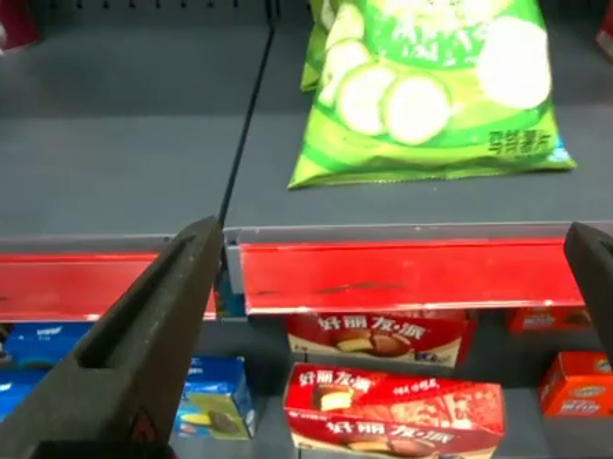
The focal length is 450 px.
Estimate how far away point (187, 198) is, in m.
0.254
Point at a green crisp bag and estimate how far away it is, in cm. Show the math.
Location: (432, 109)
Edges: (317, 94), (550, 80)
Size in pixels = √((550 - 317)² + (94 - 80)²) = 233 px
True size ≈ 12.4 cm
Depth = focal length × true size / size in pixels = 450 × 12.4 / 233 = 23.9 cm
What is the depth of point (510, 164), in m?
0.257
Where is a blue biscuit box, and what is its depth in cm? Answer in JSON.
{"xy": [39, 344], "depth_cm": 50.5}
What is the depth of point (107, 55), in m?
0.368
